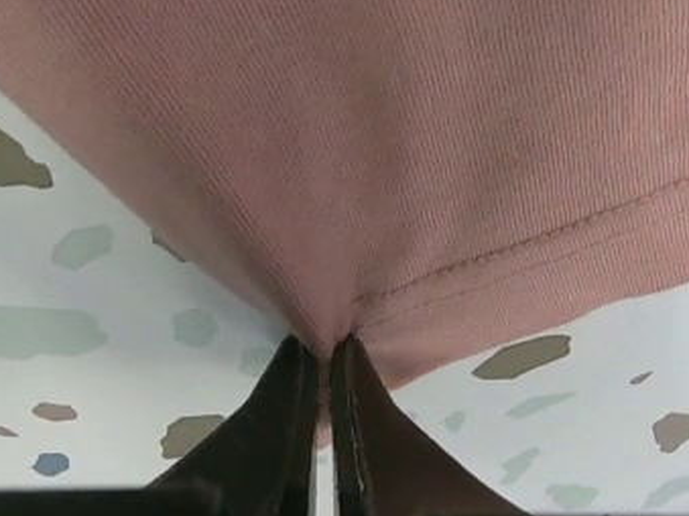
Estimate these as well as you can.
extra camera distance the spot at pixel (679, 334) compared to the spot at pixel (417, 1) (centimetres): 7
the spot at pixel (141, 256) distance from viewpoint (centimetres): 13
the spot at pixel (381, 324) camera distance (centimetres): 14
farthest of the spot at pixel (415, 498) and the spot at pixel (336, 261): spot at pixel (336, 261)
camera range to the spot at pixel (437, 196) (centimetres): 12
